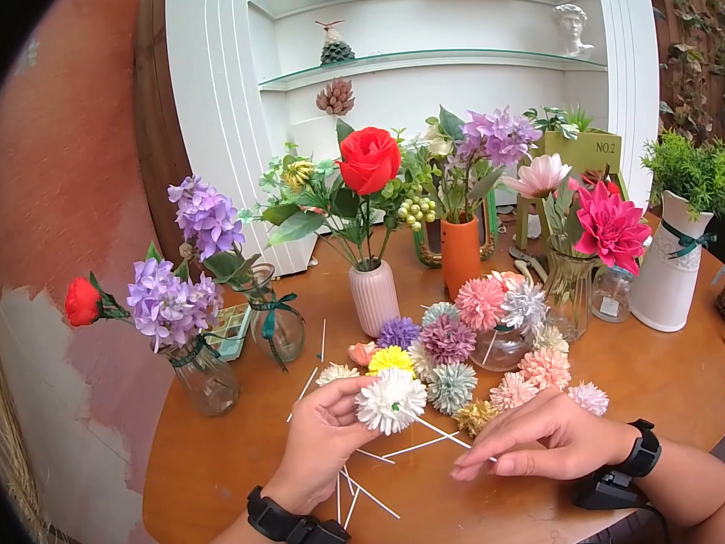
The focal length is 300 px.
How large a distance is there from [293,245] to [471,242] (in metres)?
0.369

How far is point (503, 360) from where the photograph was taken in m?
0.343

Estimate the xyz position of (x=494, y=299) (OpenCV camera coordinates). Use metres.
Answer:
(0.149, 0.031, 0.321)

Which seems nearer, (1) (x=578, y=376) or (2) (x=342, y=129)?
(2) (x=342, y=129)

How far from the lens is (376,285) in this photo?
40.6cm

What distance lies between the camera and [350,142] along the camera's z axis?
0.243 m

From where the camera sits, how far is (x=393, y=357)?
36.2cm

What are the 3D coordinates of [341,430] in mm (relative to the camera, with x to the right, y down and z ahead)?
(-23, 139, 242)

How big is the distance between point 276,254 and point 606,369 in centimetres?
64.3

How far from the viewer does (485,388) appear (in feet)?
1.102

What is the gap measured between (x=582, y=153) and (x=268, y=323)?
0.582 meters

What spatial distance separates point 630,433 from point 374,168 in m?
0.316

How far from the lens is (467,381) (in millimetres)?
308

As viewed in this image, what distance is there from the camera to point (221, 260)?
372mm

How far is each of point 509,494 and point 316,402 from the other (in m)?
0.214

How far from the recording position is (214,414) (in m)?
0.386

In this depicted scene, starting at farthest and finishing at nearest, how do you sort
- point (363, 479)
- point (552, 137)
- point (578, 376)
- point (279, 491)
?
1. point (552, 137)
2. point (578, 376)
3. point (363, 479)
4. point (279, 491)

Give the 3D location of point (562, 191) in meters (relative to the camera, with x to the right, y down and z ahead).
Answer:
(0.245, -0.106, 0.309)

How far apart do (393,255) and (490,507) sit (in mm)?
481

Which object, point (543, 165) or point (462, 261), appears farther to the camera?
point (462, 261)

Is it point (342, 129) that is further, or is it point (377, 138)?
point (342, 129)

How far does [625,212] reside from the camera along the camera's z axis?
0.229 meters

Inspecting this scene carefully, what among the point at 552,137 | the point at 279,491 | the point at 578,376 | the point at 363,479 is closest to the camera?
the point at 279,491
